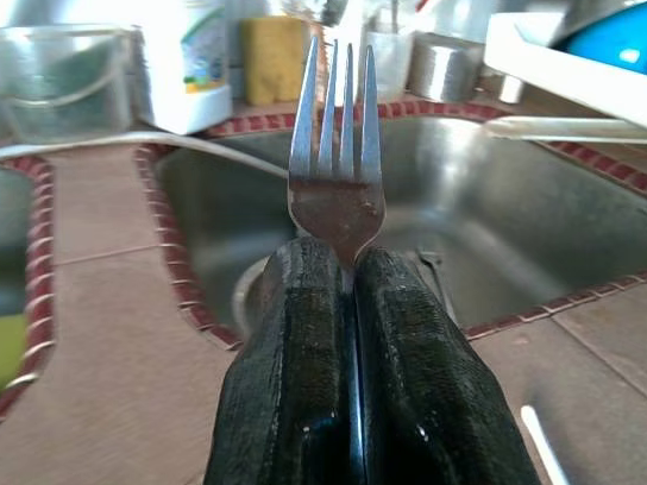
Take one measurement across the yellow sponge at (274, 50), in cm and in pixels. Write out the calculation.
True size: about 8.8 cm
Edges: (274, 17), (274, 101)
Size in the image = 101 - 17 = 84 px
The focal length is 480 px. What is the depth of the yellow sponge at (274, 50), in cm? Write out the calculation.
Distance from the camera = focal length * true size / size in the image = 480 * 8.8 / 84 = 50.3 cm
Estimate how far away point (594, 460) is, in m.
0.19
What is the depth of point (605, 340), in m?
0.25
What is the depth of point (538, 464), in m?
0.18
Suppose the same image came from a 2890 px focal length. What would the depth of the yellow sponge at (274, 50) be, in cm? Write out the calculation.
Distance from the camera = focal length * true size / size in the image = 2890 * 8.8 / 84 = 302.8 cm
